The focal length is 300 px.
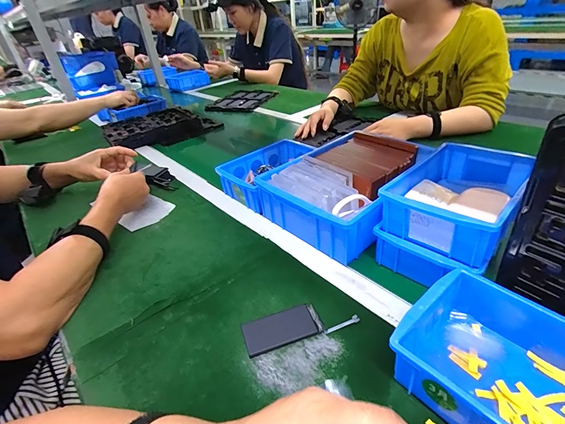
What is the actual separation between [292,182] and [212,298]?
220 mm

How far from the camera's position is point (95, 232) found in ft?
1.55

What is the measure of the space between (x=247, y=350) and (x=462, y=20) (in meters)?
0.94

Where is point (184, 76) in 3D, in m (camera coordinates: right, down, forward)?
(-0.528, -0.735, 1.650)

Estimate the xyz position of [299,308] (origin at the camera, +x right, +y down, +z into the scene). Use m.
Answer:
(0.022, 0.121, 0.382)

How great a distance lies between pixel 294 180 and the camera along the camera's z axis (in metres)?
0.51

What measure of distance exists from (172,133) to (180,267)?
0.65 metres

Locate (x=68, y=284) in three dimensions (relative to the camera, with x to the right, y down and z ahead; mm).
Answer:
(-283, 95, 403)

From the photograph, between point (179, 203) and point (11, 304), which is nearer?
point (11, 304)

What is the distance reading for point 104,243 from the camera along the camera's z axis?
477mm

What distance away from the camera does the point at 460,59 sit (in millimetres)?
801

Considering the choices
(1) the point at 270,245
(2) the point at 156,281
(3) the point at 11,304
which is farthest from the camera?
(1) the point at 270,245

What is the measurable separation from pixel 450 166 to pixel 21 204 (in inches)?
34.45

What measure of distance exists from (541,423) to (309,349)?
20.5cm

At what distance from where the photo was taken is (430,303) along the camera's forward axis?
0.986 feet

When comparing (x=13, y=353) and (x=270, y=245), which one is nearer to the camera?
(x=13, y=353)

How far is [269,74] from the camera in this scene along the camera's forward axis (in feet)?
5.19

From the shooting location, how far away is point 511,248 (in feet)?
1.00

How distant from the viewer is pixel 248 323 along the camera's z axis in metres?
0.37

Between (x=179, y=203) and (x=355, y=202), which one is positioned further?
(x=179, y=203)

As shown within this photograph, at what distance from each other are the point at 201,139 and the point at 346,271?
0.77 m

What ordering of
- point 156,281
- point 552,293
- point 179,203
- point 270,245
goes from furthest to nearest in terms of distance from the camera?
1. point 179,203
2. point 270,245
3. point 156,281
4. point 552,293

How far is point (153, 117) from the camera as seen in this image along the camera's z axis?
1.08 meters
